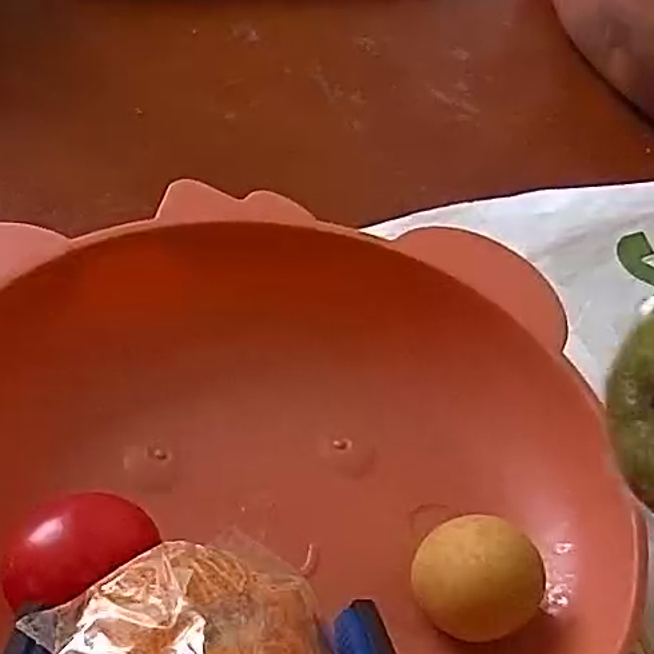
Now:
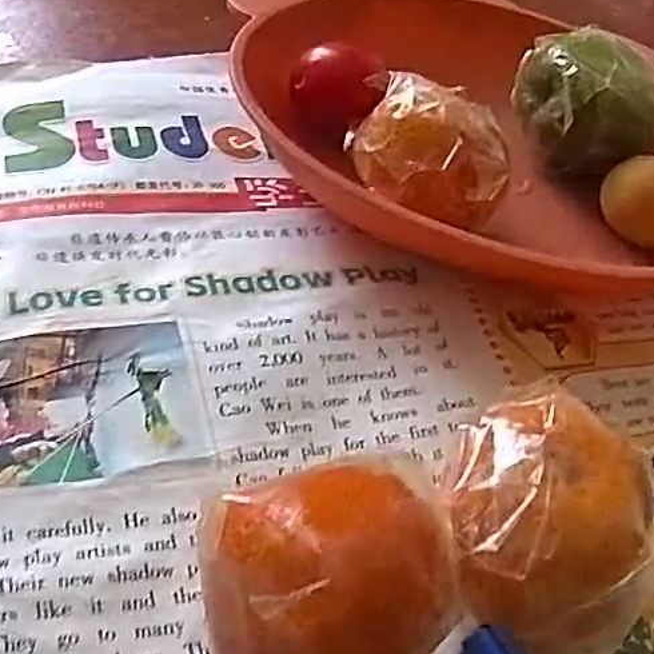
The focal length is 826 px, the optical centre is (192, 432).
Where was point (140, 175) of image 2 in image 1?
out of view
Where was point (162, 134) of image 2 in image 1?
out of view
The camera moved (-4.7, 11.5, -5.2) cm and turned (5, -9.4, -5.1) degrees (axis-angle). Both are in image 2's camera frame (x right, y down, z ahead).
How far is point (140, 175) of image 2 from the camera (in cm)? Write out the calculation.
Same point in image 1: out of view, so can't triangulate
Depth ~ 20.4 cm
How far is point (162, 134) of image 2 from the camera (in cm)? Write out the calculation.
Same point in image 1: out of view, so can't triangulate
Depth ~ 21.4 cm
